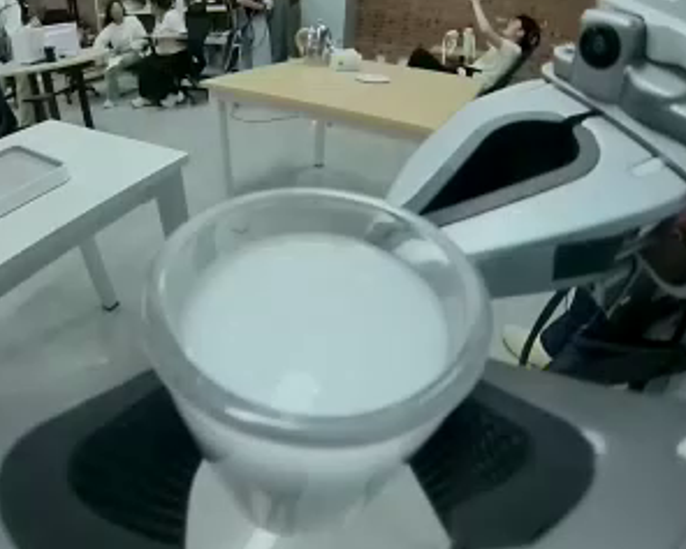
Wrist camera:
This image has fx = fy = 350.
**Which is at less depth: pixel [19, 244] or pixel [177, 211]? Reply in plain English.**
I'd say pixel [19, 244].

**the depth at pixel [172, 79]? Reply in plain English.**
Close to 9.5 feet.

**How far off is pixel [63, 31] from whoever took this picture? Reply in plain English.**
Approximately 5.0 feet.

**What's the camera's distance to pixel [235, 158]? Reply in plain English.**
It's about 7.1 feet away.

**Next, the distance between pixel [33, 1] and pixel [235, 158]. Reply in plain English.**
About 22.8 feet.

**What distance separates pixel [172, 79] from pixel [63, 31]? Reply in plain English.**
Estimated: 4.6 feet.

